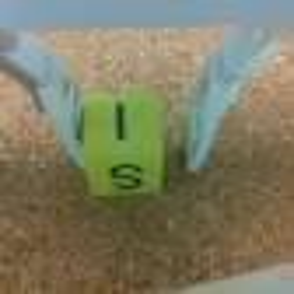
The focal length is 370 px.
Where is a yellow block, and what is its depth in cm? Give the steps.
Location: (124, 138)
Opposite edges: (86, 146), (163, 141)
Apparent span = sqrt((163 - 86)**2 + (146 - 141)**2) = 77 px
Physical span ~ 3.0 cm
Depth = focal length * physical span / apparent span = 370 * 3.0 / 77 = 14.4 cm
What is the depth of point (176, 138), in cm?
19.5
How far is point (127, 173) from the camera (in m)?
0.152
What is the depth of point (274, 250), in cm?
16.3
